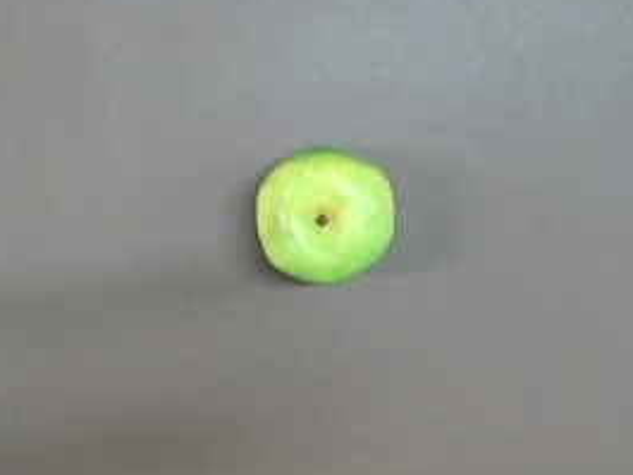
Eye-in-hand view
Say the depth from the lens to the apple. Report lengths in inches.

19.2

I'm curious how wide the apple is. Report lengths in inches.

2.9

